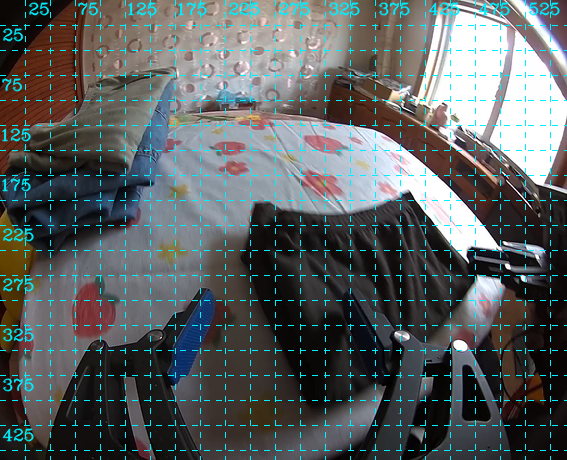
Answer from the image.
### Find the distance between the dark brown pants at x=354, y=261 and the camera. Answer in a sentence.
The distance from the camera to the dark brown pants at x=354, y=261 is 15.9 cm.

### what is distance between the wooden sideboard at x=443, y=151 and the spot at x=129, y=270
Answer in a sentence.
A straight line from the wooden sideboard at x=443, y=151 to the spot at x=129, y=270 would be 151.9 cm long.

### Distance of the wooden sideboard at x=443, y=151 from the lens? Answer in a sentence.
The range from the camera to the wooden sideboard at x=443, y=151 is 98.9 cm.

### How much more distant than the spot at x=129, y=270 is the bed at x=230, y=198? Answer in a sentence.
In this image, the bed at x=230, y=198 is behind the spot at x=129, y=270 by roughly 7.2 cm.

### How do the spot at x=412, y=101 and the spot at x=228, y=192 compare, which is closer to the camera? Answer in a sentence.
Between the spot at x=412, y=101 and the spot at x=228, y=192, the one more in the foreground is the spot at x=228, y=192.

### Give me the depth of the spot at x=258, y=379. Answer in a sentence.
The spot at x=258, y=379 has a depth from the camera of 10.9 cm.

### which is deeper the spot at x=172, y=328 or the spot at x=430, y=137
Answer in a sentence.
In this photo, of the spot at x=172, y=328 and the spot at x=430, y=137, the more distant one is the spot at x=430, y=137.

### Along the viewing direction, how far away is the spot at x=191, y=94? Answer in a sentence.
From the viewpoint of this photo, the spot at x=191, y=94 is 149.7 cm away.

